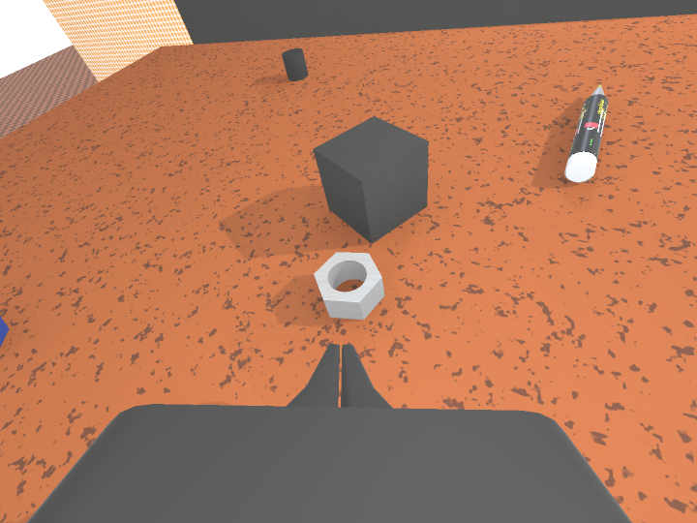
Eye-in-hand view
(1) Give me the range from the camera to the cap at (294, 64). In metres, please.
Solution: Its depth is about 0.389 m.
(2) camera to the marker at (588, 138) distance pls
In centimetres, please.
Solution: 21.9 cm from the camera.
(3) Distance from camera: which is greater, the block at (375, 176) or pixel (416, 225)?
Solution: Probably pixel (416, 225).
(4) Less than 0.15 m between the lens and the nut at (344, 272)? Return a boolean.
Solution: false
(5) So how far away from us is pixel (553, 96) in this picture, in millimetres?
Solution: Somewhere near 288 mm.
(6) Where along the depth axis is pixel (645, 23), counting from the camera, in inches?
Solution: About 13.8 in from the camera.
